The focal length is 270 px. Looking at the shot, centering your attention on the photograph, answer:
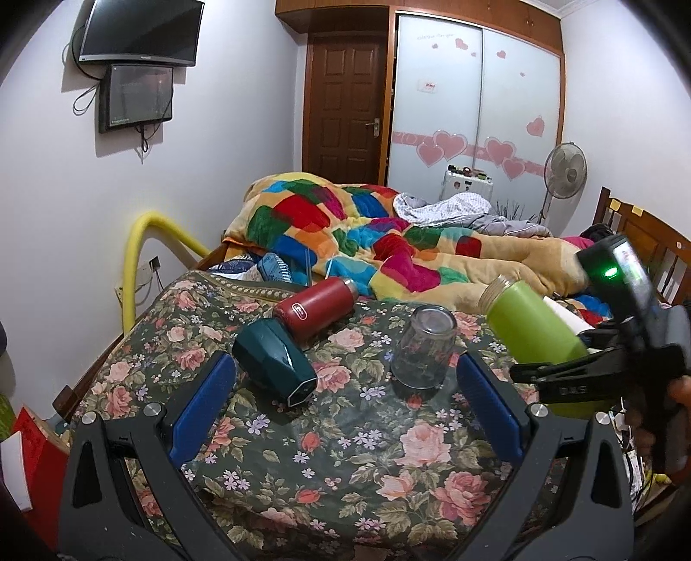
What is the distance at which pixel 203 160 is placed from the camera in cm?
132.5

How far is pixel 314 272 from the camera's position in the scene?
2.123 ft

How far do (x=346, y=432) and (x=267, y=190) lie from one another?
82.7 cm

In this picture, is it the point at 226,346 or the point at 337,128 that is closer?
the point at 226,346

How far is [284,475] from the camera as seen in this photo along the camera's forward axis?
0.653 feet

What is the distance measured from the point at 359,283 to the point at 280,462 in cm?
46.9

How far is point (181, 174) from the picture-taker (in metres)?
1.164

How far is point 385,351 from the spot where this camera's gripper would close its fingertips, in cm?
22.7

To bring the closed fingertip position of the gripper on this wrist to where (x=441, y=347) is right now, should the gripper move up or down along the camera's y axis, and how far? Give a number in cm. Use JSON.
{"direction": "down", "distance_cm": 3.9}

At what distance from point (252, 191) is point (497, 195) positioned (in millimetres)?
1925

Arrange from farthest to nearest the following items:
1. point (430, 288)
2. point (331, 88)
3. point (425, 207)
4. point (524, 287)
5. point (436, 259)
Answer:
point (331, 88), point (425, 207), point (436, 259), point (430, 288), point (524, 287)

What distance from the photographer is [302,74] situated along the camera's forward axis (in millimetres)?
2191

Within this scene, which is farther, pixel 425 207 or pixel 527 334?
pixel 425 207

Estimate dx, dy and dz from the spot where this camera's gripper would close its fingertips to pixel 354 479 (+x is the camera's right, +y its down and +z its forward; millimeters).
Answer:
(8, 158, 69)

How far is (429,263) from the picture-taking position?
0.722m

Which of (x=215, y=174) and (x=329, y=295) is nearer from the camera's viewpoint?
(x=329, y=295)

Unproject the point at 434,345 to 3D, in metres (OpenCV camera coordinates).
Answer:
(0.092, 0.070, 0.260)

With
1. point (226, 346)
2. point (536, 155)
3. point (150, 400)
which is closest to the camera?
point (150, 400)

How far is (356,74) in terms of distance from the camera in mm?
2119

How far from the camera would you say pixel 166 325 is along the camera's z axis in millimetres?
395

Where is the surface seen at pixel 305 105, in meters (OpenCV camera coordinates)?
(-0.434, -1.838, 2.381)

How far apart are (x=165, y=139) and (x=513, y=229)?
5.180ft

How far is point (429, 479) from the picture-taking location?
0.195 metres

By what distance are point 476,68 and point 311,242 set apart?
6.798 feet

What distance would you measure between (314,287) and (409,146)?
6.460ft

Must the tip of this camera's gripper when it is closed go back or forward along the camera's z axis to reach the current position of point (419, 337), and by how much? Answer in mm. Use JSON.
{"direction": "forward", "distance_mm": 136}

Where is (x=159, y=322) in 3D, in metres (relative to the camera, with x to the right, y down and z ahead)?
(-0.353, 0.084, 0.405)
